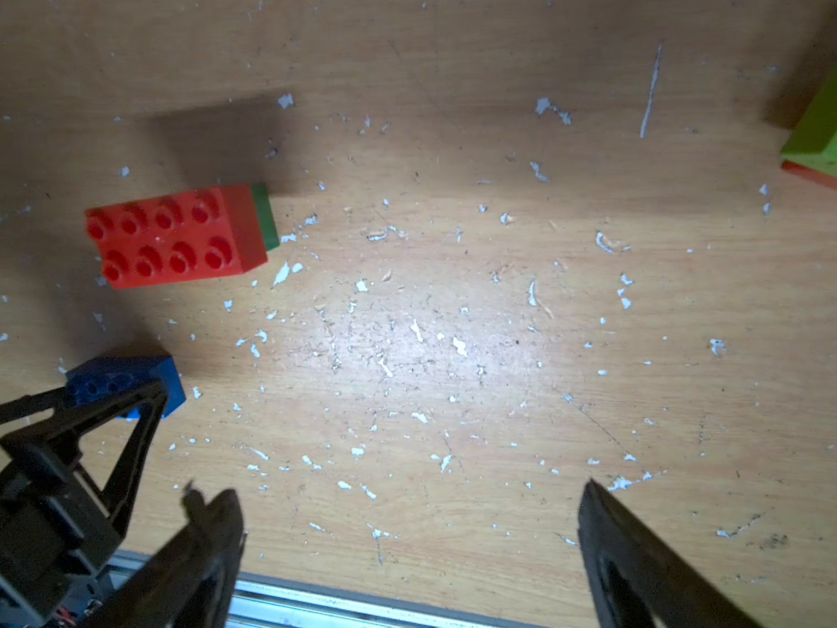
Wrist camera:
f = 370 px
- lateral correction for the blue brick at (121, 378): Left.
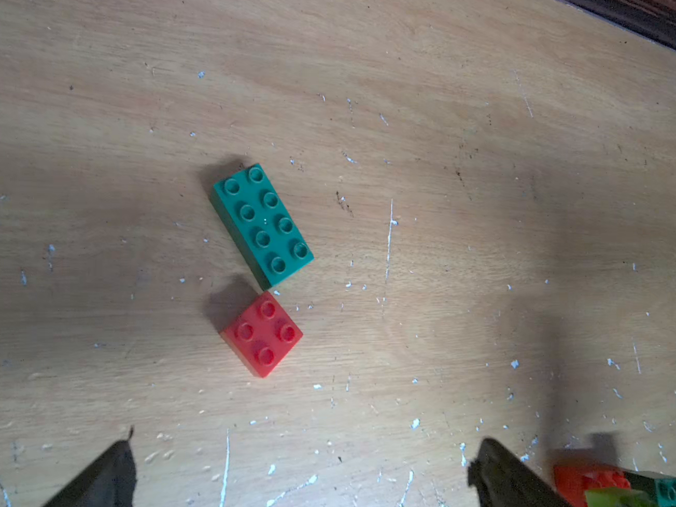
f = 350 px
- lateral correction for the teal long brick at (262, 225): Left.
